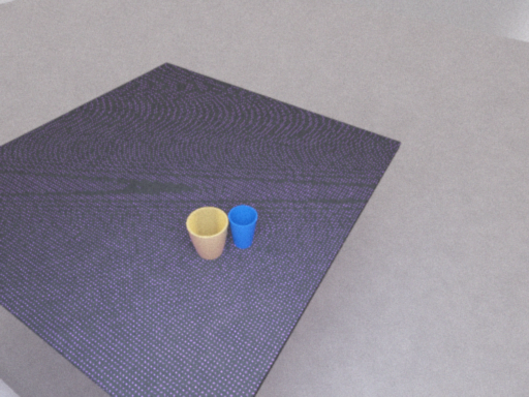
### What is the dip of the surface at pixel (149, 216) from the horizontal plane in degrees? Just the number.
0

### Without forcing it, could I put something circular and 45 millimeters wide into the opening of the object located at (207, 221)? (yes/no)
Yes.

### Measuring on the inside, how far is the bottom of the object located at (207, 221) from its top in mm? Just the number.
103

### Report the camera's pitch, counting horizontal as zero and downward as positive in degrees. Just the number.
45

